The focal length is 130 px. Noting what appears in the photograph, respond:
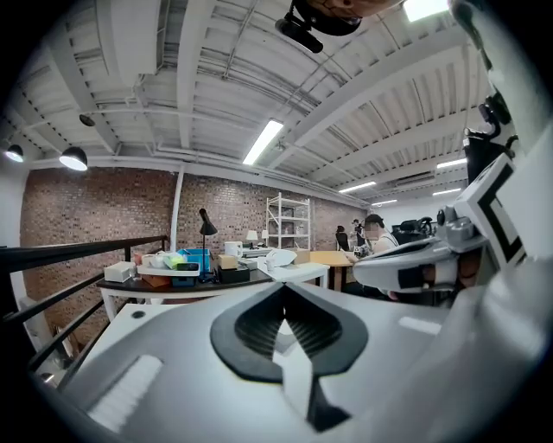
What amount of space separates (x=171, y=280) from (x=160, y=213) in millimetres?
2349

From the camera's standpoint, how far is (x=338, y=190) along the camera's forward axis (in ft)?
13.90

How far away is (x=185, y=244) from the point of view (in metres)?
2.32

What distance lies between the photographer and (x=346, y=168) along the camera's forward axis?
3.04m

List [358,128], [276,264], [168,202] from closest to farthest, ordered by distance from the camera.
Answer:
[276,264] < [358,128] < [168,202]

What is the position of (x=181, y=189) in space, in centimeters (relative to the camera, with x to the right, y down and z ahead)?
(-209.2, -59.6, 235.9)

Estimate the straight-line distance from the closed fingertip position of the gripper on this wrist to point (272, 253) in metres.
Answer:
1.40

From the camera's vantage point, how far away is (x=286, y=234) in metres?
3.13

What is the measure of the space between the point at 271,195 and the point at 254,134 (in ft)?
5.41

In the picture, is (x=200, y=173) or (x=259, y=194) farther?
(x=259, y=194)

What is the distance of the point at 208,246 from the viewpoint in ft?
8.44

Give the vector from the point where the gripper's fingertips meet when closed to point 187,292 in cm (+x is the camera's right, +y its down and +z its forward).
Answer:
(-54.8, 38.3, 49.9)

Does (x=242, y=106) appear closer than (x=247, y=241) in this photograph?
Yes

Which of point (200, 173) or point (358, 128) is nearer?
point (358, 128)

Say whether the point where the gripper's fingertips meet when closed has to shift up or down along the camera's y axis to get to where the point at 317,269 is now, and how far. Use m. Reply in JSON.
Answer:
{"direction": "down", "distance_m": 0.397}

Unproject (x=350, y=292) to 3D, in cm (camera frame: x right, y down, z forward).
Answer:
(76.7, 80.1, 118.9)

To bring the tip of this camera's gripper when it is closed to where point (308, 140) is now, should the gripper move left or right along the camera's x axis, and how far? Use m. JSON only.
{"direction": "right", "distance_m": 0.486}

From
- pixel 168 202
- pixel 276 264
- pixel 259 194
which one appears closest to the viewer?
pixel 276 264

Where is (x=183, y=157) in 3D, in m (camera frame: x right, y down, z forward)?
(-1.916, -1.203, 2.129)

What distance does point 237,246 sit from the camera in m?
1.37

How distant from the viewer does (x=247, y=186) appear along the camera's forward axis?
318.5 cm

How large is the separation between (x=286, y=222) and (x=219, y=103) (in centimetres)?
299.4

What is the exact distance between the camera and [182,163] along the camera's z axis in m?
2.28

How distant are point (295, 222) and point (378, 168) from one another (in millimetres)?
2998

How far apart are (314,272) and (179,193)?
9.130ft

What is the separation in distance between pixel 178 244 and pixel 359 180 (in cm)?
540.2

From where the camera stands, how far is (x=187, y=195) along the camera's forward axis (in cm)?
242.6
